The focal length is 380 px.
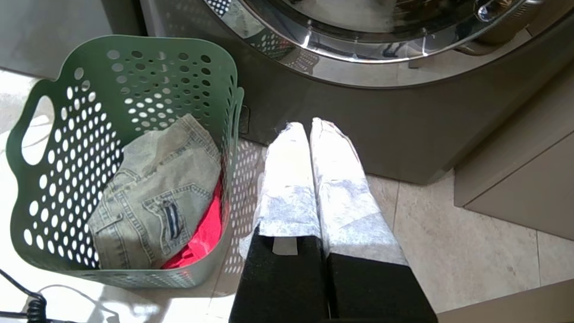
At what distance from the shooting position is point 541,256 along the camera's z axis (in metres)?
0.88

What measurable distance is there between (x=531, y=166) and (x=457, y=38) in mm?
327

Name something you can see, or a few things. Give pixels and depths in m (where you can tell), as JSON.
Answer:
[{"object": "coiled black cable", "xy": [35, 314]}, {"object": "red garment", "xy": [201, 231], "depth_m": 0.689}]

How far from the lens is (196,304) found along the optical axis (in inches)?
28.71

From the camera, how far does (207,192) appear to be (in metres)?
0.70

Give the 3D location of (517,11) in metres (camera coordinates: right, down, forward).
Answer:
(0.278, -0.182, 0.467)

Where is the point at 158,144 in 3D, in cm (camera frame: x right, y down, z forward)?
(-24.3, -3.4, 72.8)

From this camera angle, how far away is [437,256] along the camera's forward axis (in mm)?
844

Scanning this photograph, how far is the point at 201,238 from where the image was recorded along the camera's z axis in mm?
685

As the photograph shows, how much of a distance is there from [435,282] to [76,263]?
2.227ft

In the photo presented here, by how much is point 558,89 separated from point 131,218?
71.6 centimetres

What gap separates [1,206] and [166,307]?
397 millimetres

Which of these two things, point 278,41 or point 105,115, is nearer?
point 278,41

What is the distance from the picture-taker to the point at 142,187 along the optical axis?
666 mm

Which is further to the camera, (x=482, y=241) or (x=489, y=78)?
(x=482, y=241)

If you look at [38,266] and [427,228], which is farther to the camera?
[427,228]

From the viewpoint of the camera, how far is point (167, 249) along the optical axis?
65.6cm

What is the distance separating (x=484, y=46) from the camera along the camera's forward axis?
517 mm
